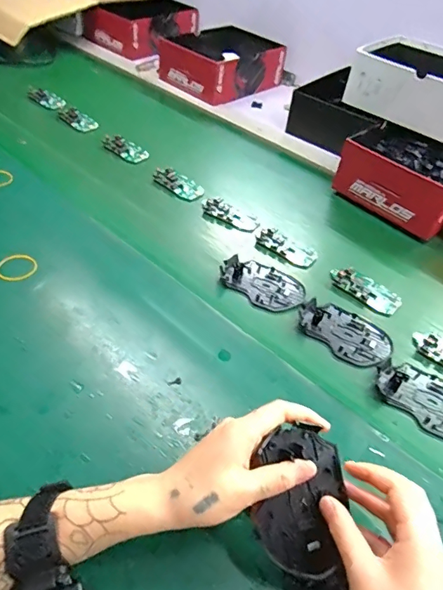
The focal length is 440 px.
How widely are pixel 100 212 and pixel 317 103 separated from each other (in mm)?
492

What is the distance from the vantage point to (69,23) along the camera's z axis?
1.144 m

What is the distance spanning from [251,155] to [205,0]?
0.795m

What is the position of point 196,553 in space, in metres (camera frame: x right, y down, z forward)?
(-0.021, 0.214, 0.362)

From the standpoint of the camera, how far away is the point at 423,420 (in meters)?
0.467

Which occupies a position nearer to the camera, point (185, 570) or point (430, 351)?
point (185, 570)

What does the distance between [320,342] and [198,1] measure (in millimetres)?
1239

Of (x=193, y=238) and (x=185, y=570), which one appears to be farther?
(x=193, y=238)

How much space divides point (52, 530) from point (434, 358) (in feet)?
1.444

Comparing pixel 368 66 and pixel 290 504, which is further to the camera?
pixel 368 66

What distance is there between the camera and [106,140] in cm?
80.6

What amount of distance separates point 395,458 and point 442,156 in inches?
21.03

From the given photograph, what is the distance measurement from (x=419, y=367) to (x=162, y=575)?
0.354 m

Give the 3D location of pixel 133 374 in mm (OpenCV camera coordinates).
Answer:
(-96, 87, 477)

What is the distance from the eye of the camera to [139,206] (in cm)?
68.0

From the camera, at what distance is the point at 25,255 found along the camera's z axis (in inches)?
22.96

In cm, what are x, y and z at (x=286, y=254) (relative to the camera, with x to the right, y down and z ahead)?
(9.5, -5.9, 63.6)

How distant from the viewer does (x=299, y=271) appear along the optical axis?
0.621 meters

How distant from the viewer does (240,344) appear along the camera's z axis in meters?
0.518

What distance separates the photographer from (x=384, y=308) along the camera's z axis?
580 mm

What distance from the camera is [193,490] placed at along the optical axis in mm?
325

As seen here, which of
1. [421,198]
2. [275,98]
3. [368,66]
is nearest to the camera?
[421,198]

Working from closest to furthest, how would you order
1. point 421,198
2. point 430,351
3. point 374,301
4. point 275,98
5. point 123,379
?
point 123,379
point 430,351
point 374,301
point 421,198
point 275,98
